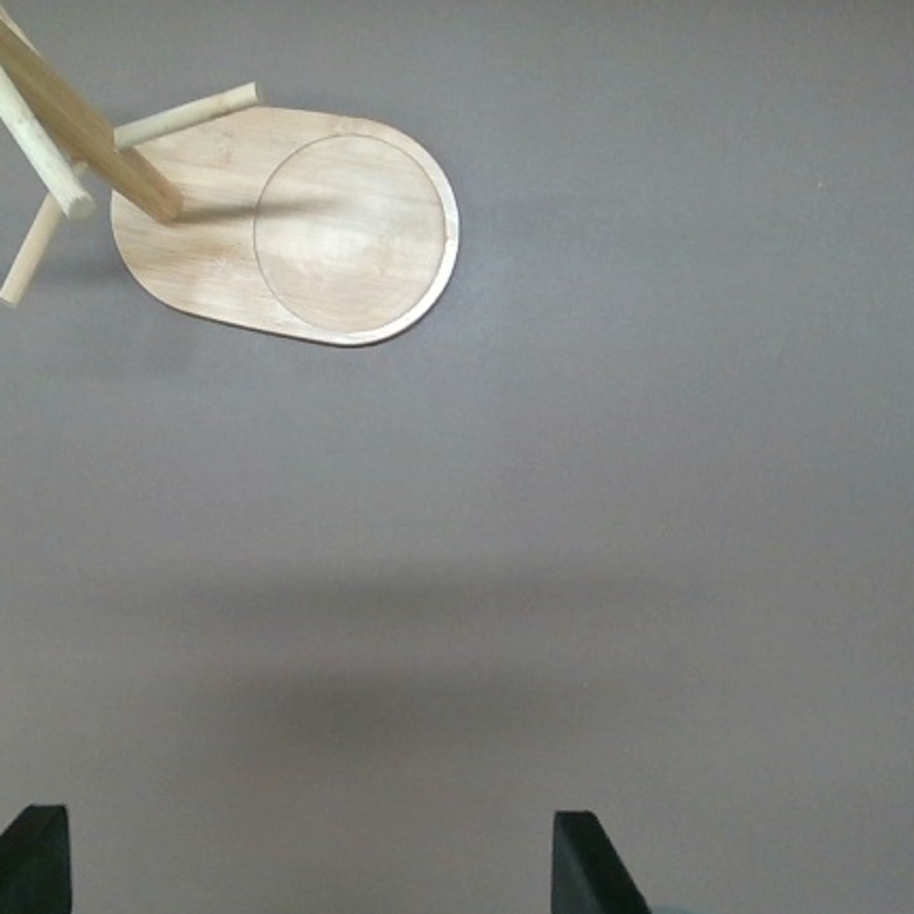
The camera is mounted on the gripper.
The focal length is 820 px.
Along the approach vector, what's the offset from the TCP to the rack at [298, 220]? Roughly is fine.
Projected onto the approach axis, the distance from the fingertips to the rack at [298, 220] comes to 36 centimetres.
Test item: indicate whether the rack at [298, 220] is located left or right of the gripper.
The lateral correction needed for the rack at [298, 220] is to the left.
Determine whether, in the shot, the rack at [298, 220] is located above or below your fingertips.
In the shot, the rack at [298, 220] is above the fingertips.
